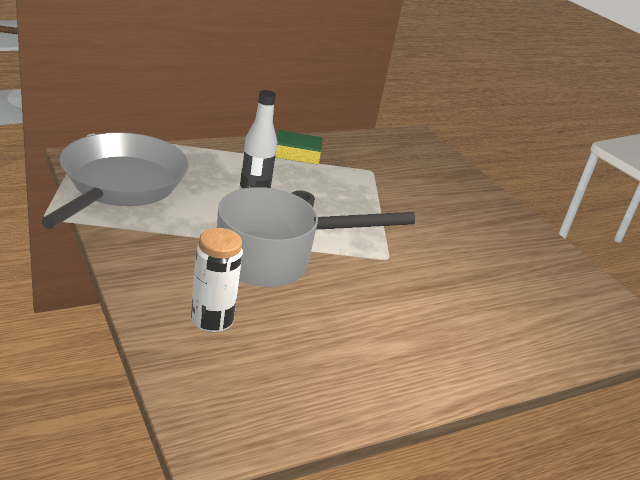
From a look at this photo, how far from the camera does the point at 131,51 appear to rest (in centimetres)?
173.1

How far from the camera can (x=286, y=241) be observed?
1.203m

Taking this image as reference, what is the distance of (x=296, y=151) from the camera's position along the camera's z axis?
1635 millimetres

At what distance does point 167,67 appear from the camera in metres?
1.792

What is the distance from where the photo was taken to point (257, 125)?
1.363 m

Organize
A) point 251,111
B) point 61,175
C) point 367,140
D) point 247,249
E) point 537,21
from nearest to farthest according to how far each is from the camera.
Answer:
point 247,249 → point 61,175 → point 367,140 → point 251,111 → point 537,21

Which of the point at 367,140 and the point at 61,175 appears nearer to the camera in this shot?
the point at 61,175

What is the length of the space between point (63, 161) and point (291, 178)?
0.457 meters

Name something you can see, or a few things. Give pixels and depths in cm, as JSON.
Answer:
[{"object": "sponge", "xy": [298, 147], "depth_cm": 162.9}, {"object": "pot", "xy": [283, 222], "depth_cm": 136.1}]

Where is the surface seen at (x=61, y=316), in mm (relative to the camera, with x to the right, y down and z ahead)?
(-700, 207, 2021)

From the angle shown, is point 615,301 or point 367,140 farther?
point 367,140

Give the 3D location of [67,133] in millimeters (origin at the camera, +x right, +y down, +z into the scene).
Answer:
(-600, -253, 1773)

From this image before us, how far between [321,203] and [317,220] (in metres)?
0.246

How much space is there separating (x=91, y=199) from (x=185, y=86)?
0.624m

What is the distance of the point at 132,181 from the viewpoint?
145.4 centimetres

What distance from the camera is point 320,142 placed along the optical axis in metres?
1.661

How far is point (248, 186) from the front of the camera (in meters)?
1.417

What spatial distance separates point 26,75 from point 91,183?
0.408m
